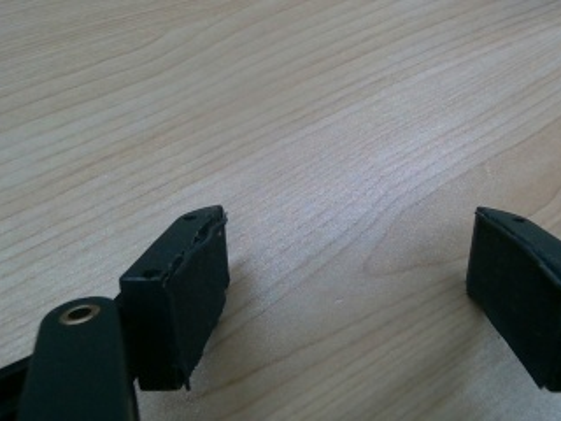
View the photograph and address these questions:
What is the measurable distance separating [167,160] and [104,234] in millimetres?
31

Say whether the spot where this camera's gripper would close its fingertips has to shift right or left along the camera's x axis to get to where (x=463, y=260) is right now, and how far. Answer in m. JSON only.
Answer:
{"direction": "right", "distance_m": 0.034}

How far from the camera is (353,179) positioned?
12.2cm

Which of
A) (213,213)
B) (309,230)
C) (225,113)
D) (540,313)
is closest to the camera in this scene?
(540,313)

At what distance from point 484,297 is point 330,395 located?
4.4 centimetres

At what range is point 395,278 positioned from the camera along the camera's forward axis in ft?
0.344

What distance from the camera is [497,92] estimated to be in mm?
137

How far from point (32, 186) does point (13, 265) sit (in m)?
0.027

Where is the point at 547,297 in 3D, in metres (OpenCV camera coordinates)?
(0.046, 0.015, 0.062)

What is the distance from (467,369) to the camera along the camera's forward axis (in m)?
0.092

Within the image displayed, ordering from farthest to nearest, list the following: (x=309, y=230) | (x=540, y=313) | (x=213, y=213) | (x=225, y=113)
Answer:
(x=225, y=113) → (x=309, y=230) → (x=213, y=213) → (x=540, y=313)

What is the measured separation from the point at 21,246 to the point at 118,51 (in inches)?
3.42

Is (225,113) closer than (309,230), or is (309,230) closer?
(309,230)

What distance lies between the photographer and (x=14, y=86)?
153 mm

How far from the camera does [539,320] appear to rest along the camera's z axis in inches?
2.53

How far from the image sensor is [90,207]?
12.3 cm

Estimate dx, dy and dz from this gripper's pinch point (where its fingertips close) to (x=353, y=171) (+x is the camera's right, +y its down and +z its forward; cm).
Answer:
(0.5, -2.1, 1.1)

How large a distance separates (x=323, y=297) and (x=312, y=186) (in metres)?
0.036

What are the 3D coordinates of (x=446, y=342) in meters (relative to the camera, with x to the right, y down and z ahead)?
(0.043, 0.034, 0.095)

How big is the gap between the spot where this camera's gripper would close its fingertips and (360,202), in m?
0.013

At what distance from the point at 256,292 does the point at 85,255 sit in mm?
52

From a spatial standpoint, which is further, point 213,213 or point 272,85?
point 272,85

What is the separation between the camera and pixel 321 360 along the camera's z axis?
0.096 meters

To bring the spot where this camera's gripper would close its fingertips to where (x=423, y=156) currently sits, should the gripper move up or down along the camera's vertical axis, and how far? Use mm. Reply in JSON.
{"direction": "up", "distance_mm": 26}

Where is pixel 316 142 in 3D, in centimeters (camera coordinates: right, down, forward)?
(1.3, -2.3, 13.0)

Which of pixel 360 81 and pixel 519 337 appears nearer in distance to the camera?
pixel 519 337

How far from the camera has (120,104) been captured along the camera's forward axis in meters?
0.145
